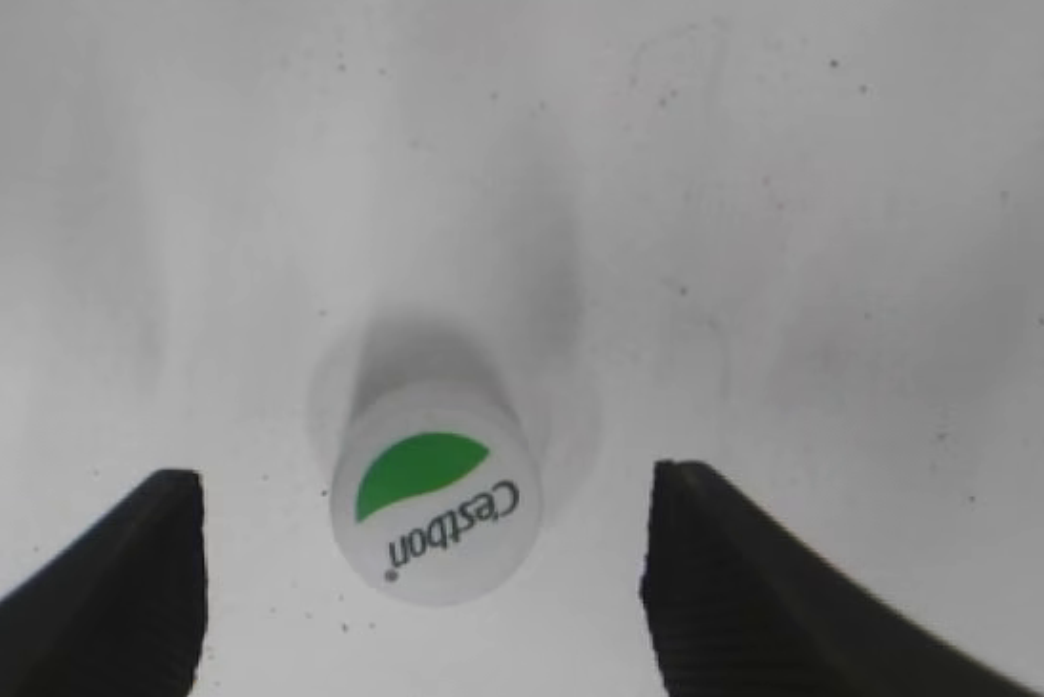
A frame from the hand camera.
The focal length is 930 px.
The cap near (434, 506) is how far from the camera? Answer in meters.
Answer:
about 0.130 meters
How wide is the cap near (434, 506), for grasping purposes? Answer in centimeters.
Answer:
about 2.9 centimeters
